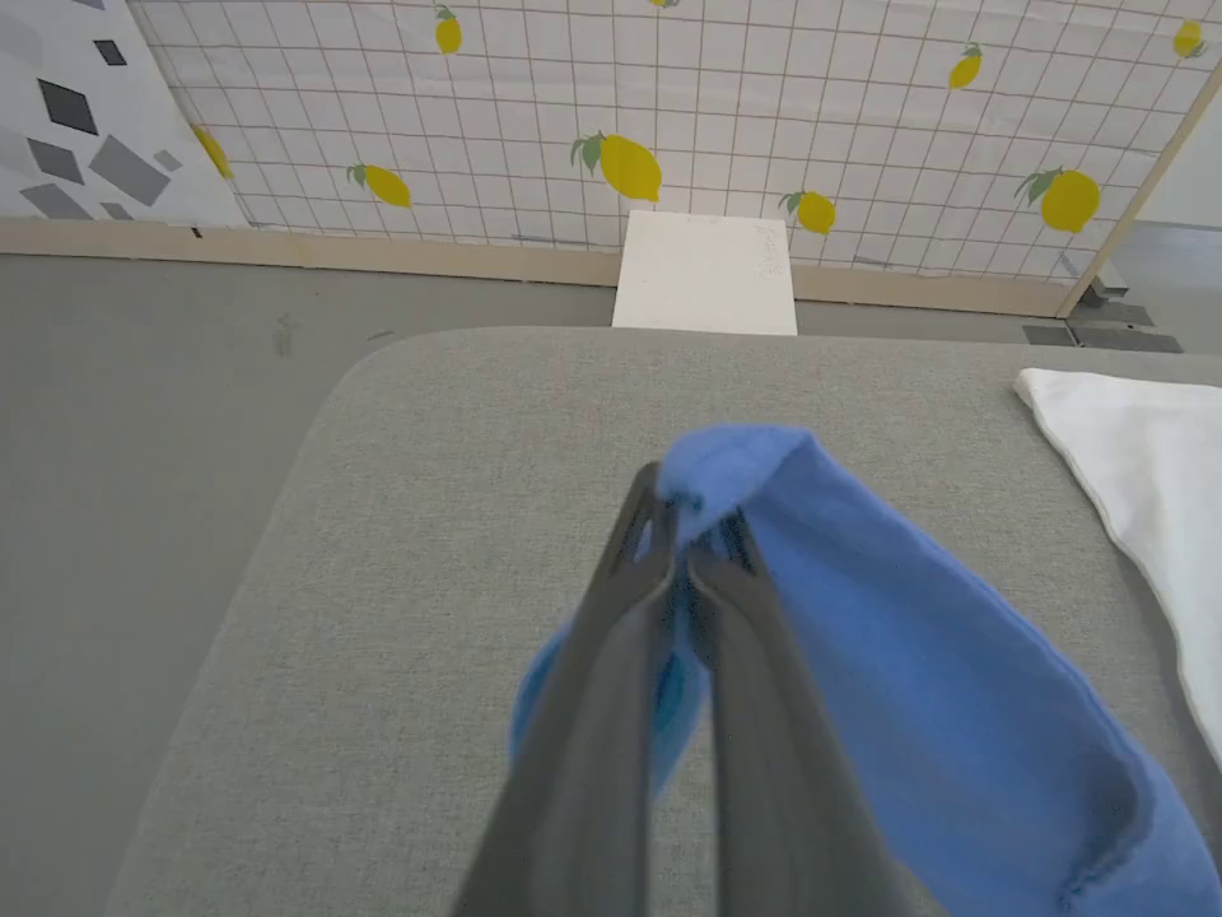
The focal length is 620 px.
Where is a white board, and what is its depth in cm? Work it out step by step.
Pixel: (704, 282)
Endpoints: (621, 268), (790, 277)
Apparent span = sqrt((790 - 621)^2 + (277 - 268)^2) = 169 px
True span: about 22.0 cm
Depth = focal length * true span / apparent span = 620 * 22.0 / 169 = 80.7 cm
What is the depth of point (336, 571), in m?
0.319
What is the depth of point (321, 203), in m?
0.906
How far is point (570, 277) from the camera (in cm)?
98.4
